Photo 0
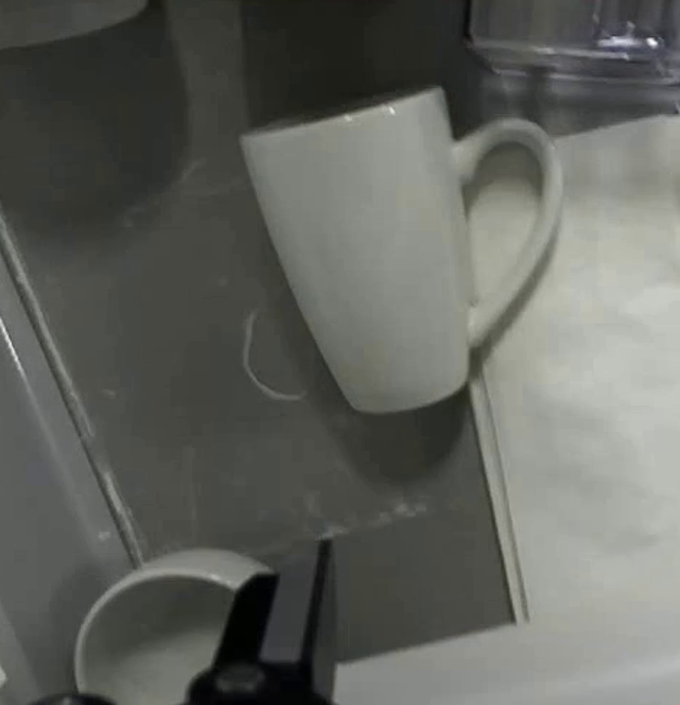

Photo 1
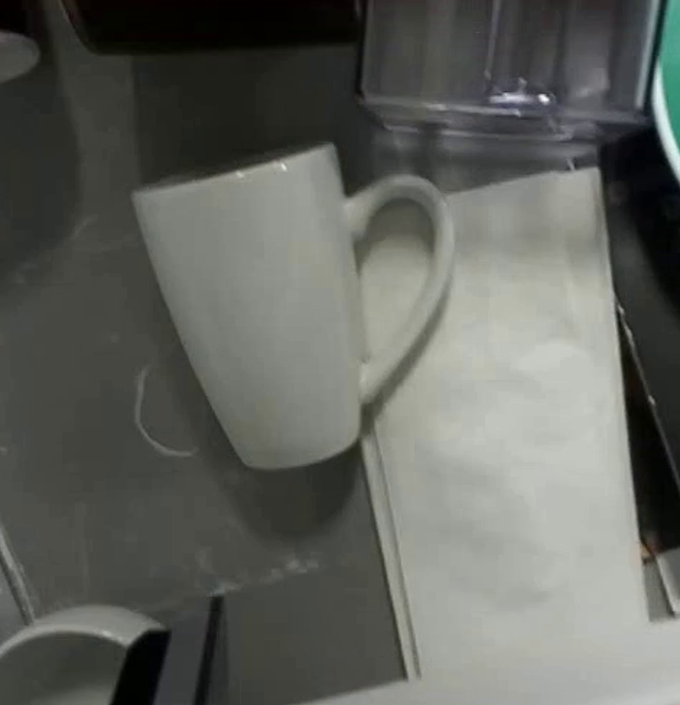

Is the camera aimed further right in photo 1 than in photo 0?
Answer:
Yes.
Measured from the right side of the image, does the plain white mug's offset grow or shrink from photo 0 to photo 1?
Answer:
Grow.
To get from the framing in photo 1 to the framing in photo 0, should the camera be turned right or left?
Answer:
Left.
